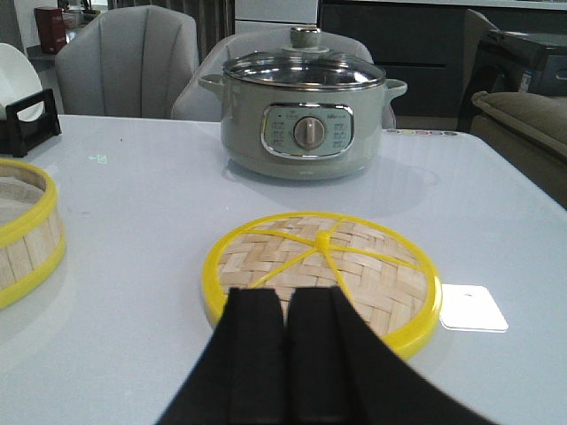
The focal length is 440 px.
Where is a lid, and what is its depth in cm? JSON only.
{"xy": [322, 265], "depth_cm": 38.1}
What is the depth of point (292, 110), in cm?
55.2
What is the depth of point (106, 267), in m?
0.431
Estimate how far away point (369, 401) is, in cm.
6.9
